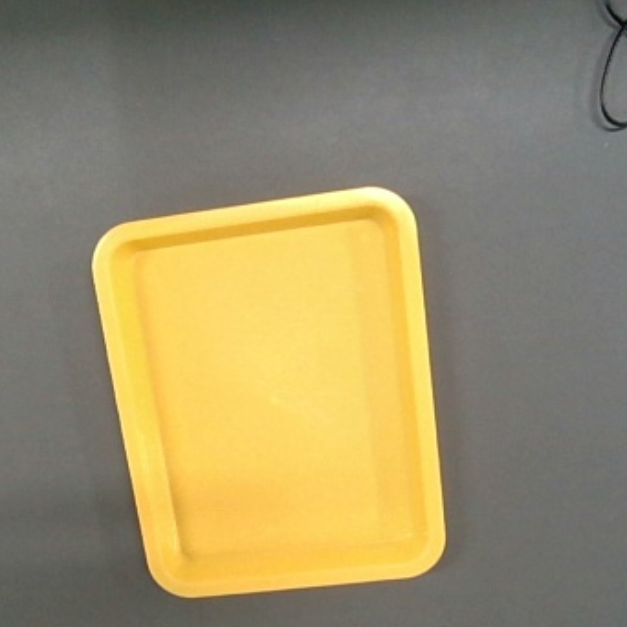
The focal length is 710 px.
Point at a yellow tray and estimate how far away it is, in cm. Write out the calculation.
Pixel: (263, 325)
Edge pixels: (249, 206), (296, 586)
Size in the image = √((296 − 249)² + (586 − 206)²) = 383 px
True size ≈ 33.2 cm
Depth = focal length × true size / size in the image = 710 × 33.2 / 383 = 61.5 cm
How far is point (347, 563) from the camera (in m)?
0.64
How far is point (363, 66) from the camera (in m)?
0.56
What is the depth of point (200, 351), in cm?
62.0
